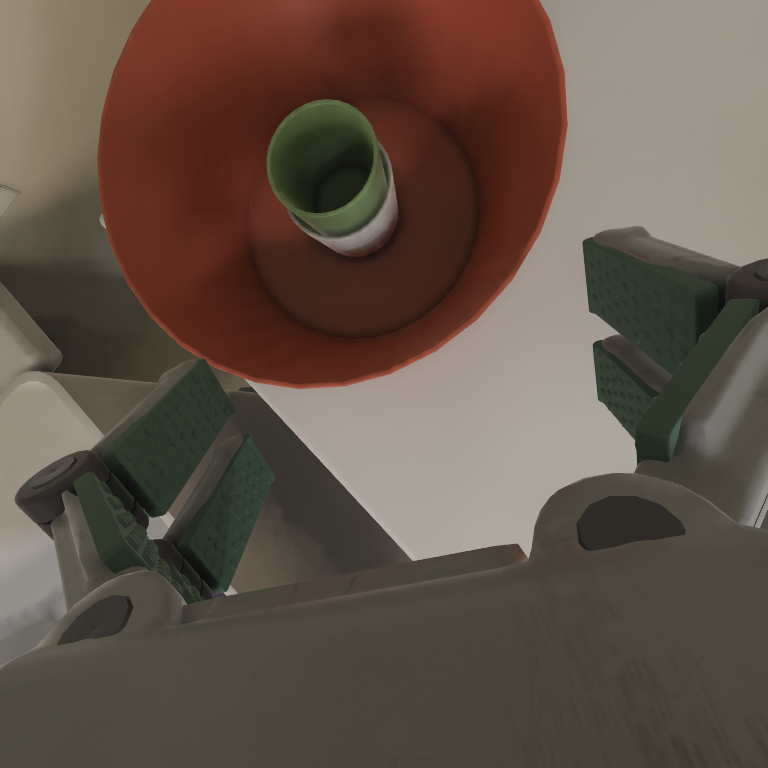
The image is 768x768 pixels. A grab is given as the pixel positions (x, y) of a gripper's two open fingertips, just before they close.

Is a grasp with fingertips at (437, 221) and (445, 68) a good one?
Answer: No

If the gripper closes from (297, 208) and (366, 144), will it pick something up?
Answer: No

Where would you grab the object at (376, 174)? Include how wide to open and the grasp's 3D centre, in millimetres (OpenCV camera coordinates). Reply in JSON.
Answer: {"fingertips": [[278, 232], [403, 141]], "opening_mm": 88, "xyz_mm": [-26, -113, 242]}

